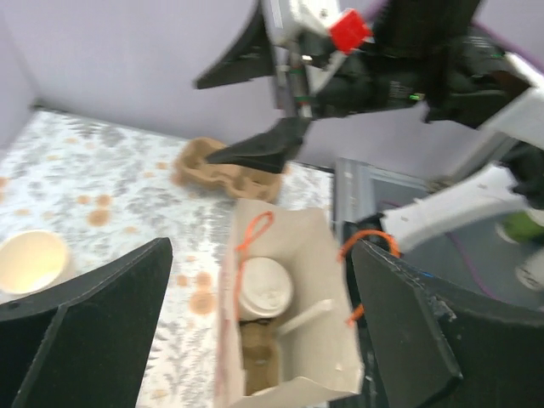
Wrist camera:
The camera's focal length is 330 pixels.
**farther from camera: point (116,142) or point (286,153)?**
point (116,142)

**Give the depth of point (463,349) relative to the camera.**
6.7 cm

**Of point (126,127) and point (88,224), which has the smaller depth?**
point (88,224)

